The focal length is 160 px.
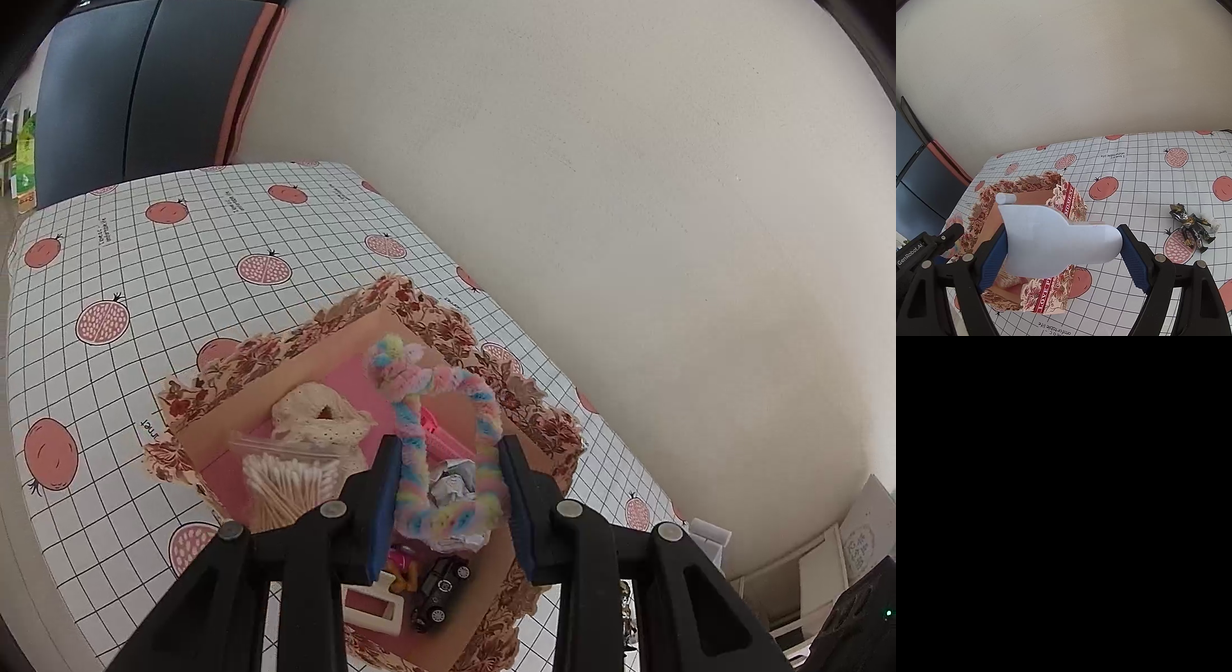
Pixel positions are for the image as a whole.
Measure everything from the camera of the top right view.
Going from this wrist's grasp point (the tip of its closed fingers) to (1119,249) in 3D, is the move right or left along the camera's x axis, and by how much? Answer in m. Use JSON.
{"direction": "right", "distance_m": 0.039}

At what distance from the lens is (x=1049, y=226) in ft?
0.322

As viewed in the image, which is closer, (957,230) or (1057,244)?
(1057,244)

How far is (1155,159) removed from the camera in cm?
34.4

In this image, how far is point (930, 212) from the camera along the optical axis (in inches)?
41.32

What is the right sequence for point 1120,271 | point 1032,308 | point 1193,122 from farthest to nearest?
1. point 1193,122
2. point 1120,271
3. point 1032,308

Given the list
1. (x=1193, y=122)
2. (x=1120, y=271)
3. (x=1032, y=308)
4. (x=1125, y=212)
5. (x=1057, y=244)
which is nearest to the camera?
(x=1057, y=244)

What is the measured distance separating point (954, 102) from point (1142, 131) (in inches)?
38.28

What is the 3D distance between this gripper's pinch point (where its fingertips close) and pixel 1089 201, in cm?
23.4

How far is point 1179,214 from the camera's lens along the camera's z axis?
0.203m

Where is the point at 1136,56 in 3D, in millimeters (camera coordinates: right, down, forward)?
(197, -310, 325)

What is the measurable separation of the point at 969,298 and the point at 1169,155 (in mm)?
427

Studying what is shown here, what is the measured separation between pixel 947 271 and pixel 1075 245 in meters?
0.082

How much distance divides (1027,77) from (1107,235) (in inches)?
22.47

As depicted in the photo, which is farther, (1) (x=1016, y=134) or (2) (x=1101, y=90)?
(1) (x=1016, y=134)

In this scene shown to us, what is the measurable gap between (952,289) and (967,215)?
31.5cm

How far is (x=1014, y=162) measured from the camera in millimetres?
662

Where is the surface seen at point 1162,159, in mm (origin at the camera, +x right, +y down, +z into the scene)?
(239, -25, 334)

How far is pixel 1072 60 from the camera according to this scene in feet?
1.325

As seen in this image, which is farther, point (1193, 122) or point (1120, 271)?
point (1193, 122)

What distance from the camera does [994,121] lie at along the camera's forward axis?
28.59 inches

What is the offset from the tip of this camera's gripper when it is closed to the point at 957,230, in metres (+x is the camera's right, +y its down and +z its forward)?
(-0.133, 0.027, 0.029)

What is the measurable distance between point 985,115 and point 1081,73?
21.32 inches

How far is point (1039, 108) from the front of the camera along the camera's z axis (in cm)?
58.7

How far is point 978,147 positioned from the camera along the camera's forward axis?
3.196ft

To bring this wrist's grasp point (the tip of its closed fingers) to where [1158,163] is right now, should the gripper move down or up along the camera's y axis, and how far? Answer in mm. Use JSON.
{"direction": "up", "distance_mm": 64}

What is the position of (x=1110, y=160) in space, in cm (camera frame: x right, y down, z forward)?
(12.3, -2.2, 41.5)
